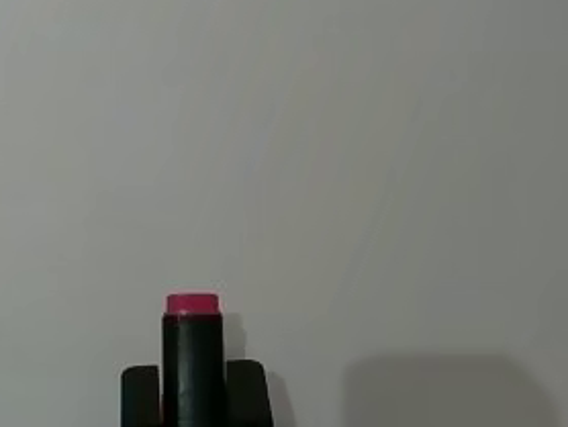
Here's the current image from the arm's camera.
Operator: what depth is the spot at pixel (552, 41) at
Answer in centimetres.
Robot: 23.0 centimetres
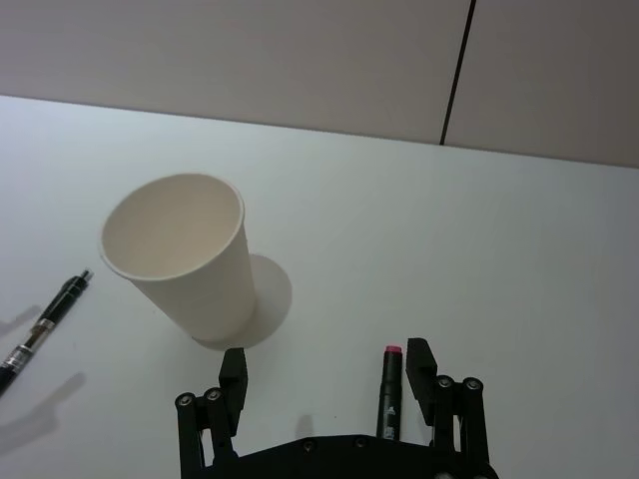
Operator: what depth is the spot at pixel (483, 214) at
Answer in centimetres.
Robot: 37.9 centimetres
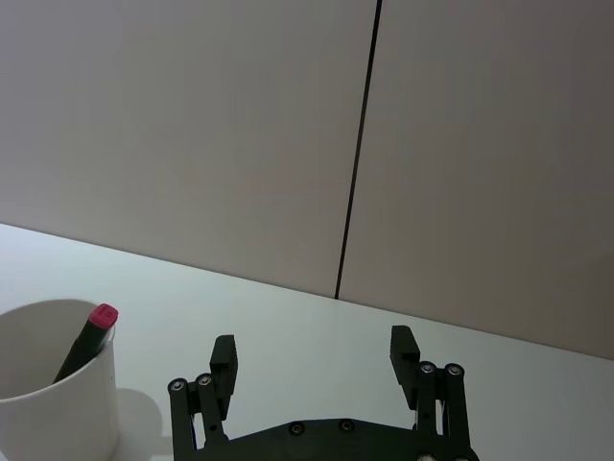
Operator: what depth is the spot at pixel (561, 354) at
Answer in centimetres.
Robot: 41.0 centimetres
